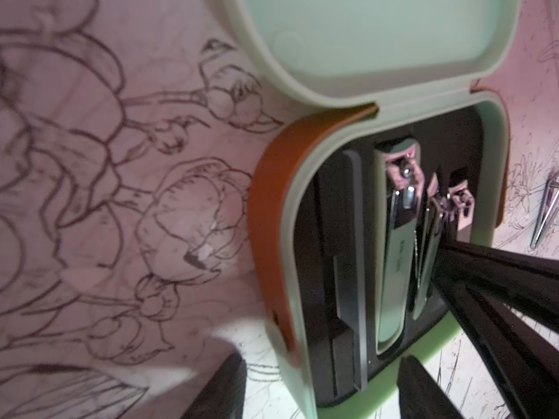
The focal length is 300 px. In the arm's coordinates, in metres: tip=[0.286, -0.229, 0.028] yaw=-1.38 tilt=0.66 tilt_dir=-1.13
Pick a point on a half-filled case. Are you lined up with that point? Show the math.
Half-filled case: at (374, 31)
Spot straight below the gripper: (315, 362)
Offset right in the picture ≈ 0.018 m
Offset up in the picture ≈ 0.094 m
Picture right, in the arm's axes = (cos(yaw), sin(yaw)) = (cos(-1.38), sin(-1.38)) = (0.190, -0.982)
Picture up, in the arm's axes = (-sin(yaw), cos(yaw)) = (0.982, 0.190)
Move = offset right × picture right + offset up × picture up = 0.018 × (0.190, -0.982) + 0.094 × (0.982, 0.190) = (0.096, 0.000) m
Target = tip + move = (0.286, -0.229) + (0.096, 0.000) = (0.382, -0.229) m
Distance to move = √(0.096² + 0.000²) = 0.096 m
Lined up (within 0.02 m)? 0.096 ≥ 0.02, so no
